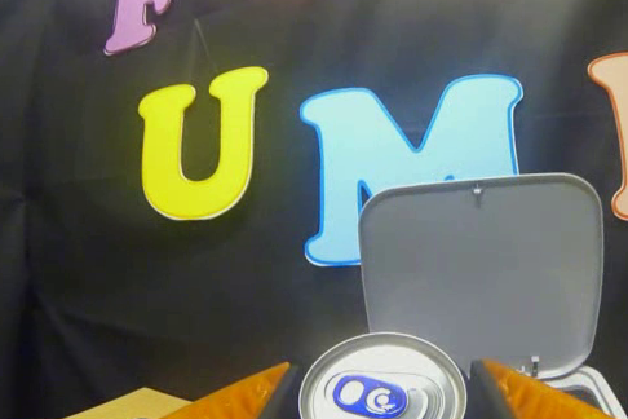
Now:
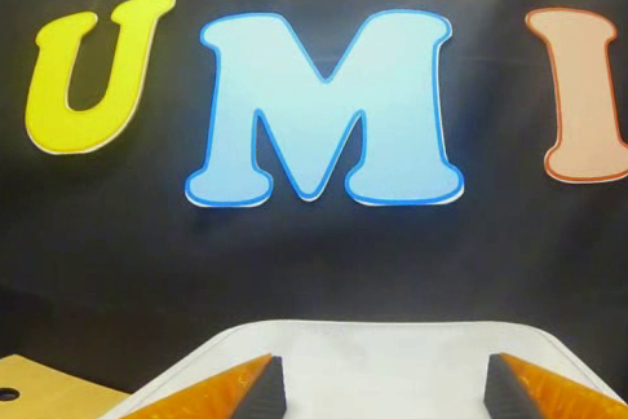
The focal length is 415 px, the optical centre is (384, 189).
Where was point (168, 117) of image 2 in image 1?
[280, 186]
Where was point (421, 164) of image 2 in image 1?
hidden
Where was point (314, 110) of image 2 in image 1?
[410, 177]
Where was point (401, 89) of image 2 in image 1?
[483, 153]
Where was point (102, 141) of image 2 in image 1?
[222, 209]
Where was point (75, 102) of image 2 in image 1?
[190, 173]
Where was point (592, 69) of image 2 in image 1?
out of view
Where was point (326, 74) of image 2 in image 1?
[416, 144]
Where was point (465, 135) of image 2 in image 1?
hidden
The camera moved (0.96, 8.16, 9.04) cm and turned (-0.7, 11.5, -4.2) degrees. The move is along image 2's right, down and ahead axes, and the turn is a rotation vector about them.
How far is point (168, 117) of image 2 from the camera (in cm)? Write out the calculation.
Same point in image 1: (280, 186)
Lens distortion: too large to triangulate
Depth by eye ≈ 51.5 cm
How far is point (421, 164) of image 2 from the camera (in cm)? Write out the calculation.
Same point in image 1: hidden, so can't triangulate
Depth by eye ≈ 52.0 cm
